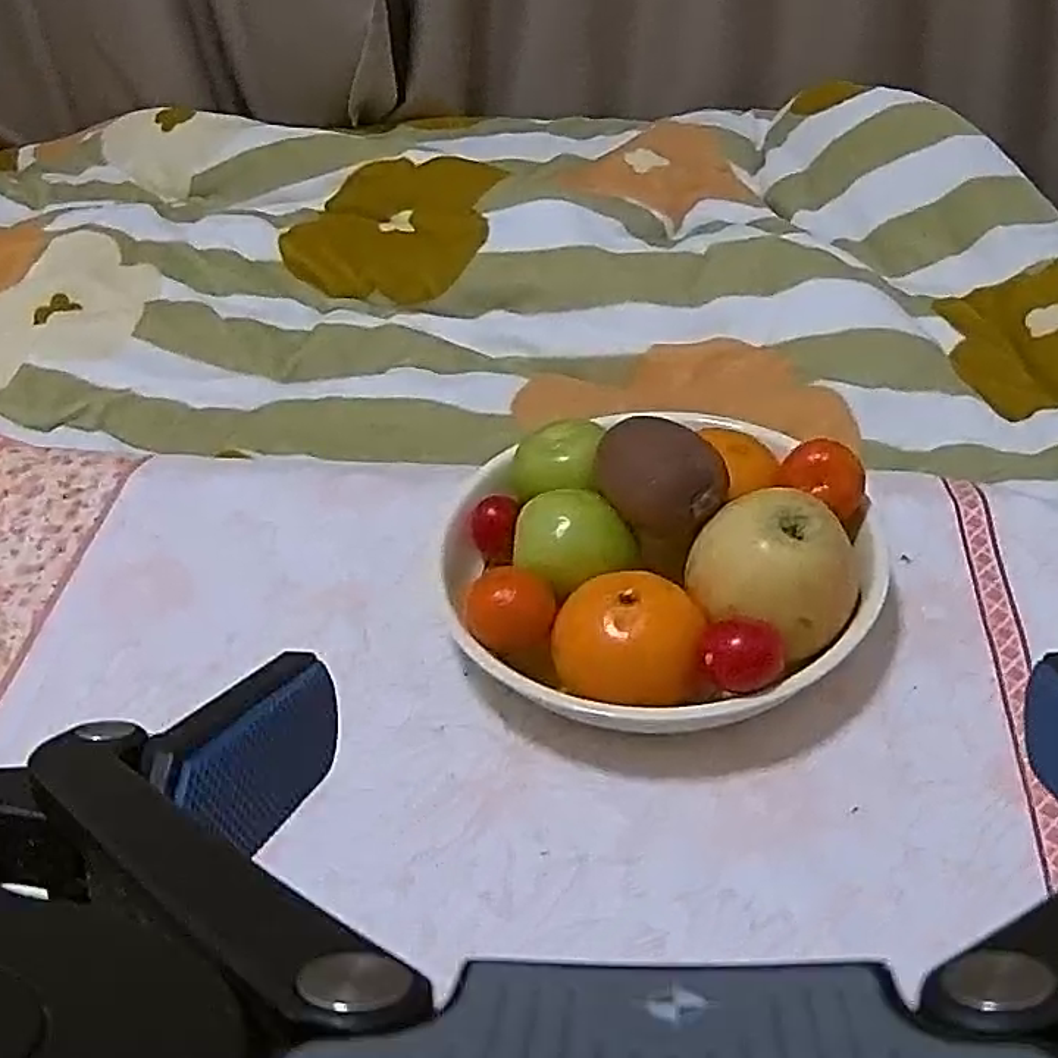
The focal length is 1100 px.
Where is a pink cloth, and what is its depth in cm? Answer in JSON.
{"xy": [304, 619], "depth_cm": 47.9}
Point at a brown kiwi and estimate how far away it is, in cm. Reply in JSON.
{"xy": [660, 472], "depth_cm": 45.4}
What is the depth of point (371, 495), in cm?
55.3
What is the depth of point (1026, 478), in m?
0.819
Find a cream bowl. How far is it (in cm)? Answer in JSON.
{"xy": [811, 670], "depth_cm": 41.1}
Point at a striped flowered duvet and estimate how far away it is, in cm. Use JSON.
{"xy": [422, 296], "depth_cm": 108.1}
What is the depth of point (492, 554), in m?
0.492
